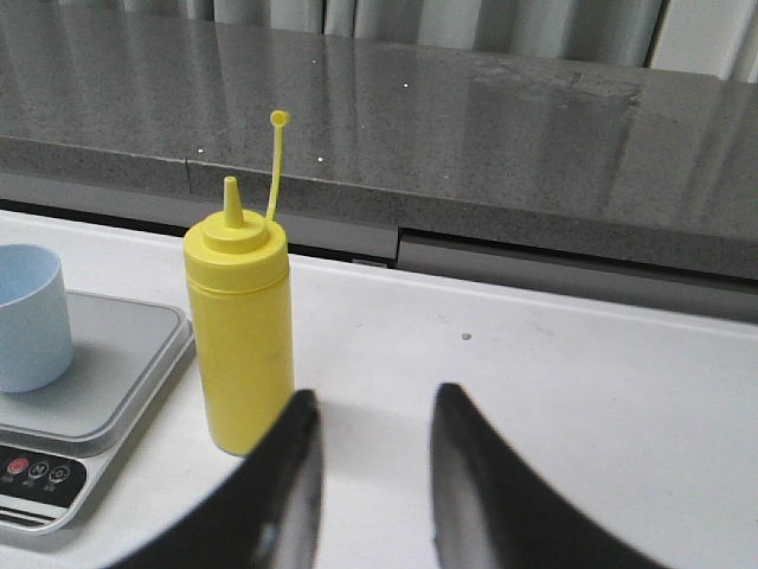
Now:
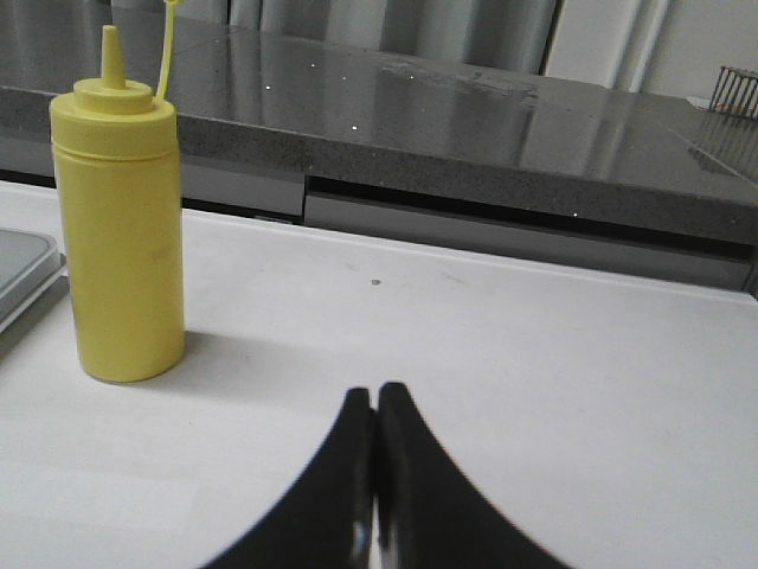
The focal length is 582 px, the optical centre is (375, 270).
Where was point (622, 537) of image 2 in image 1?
out of view
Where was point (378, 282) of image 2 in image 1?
[469, 337]
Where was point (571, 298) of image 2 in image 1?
[666, 353]
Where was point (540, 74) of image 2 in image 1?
[647, 64]
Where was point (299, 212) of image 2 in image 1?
[392, 256]
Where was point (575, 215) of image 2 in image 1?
[673, 265]
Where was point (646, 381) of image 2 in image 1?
[739, 457]
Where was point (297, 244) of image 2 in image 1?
[392, 293]
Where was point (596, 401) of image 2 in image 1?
[684, 482]
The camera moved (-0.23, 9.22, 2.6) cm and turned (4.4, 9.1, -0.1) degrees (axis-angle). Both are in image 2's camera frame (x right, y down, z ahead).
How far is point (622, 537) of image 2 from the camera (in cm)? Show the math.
In image 1: out of view, so can't triangulate
Depth by eye ≈ 30.7 cm
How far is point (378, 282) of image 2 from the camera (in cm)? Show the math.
In image 1: (469, 337)
Lens distortion: small
Without the rotation = (469, 337) rotated by (-4.4, -9.1, 0.1) degrees = (376, 382)
Parallax in y = 382 − 282 = 100 px
Pixels from centre = 382 − 270 = 112 px
Depth = (focal length × move down − pixels from centre × move ahead) / parallax = (582 × 9.22 − 112 × 2.6) / 100 = (5366.04 − 291.2) / 100 = 5074.84 / 100 = 50.7 cm
